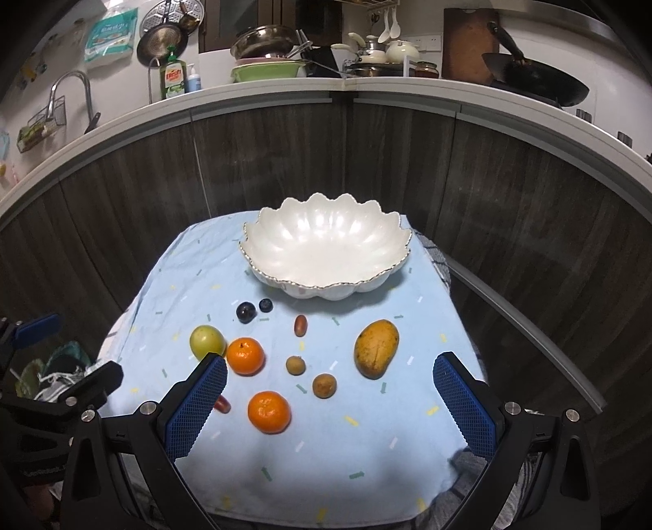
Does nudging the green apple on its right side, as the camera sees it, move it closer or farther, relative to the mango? farther
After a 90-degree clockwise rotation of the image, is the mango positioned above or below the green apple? below
